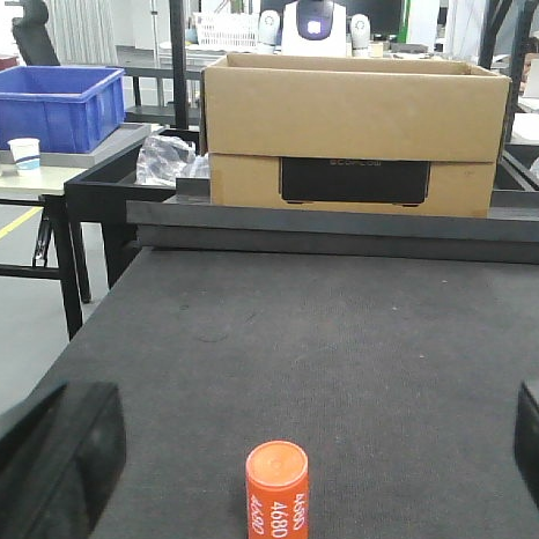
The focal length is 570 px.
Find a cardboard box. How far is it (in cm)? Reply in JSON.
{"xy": [382, 118], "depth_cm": 88.0}
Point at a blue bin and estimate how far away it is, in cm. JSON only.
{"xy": [66, 106], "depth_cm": 144.9}
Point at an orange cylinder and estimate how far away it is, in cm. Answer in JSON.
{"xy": [277, 467], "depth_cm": 41.7}
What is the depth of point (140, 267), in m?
0.899
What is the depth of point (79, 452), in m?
0.088
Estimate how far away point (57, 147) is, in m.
1.497
